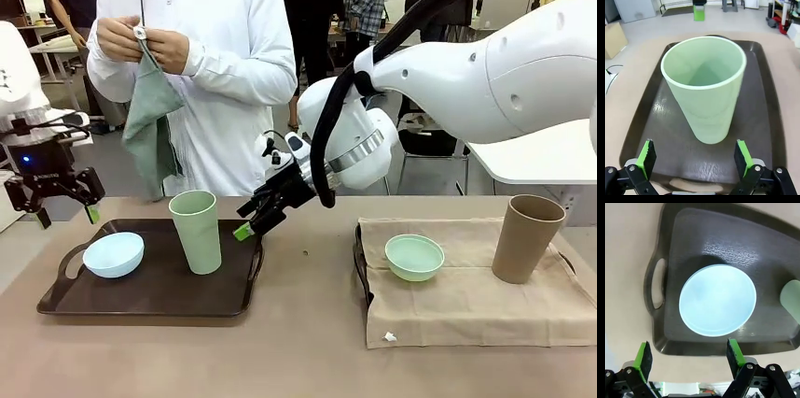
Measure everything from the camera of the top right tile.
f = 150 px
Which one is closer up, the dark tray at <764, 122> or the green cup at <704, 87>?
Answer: The green cup
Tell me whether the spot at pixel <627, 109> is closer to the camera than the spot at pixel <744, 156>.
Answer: No
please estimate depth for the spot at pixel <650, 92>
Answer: Approximately 32.8 centimeters
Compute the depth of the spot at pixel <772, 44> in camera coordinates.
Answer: Approximately 43.3 centimeters
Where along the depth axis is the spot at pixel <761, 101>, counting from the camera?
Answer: Approximately 29.9 centimeters
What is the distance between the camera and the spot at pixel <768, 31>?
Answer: Approximately 218.0 centimeters
